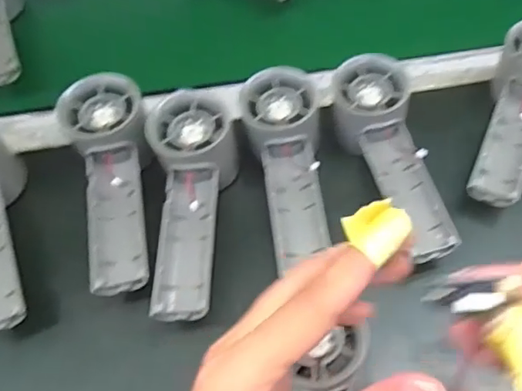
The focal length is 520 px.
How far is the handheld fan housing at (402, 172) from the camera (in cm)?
37.3
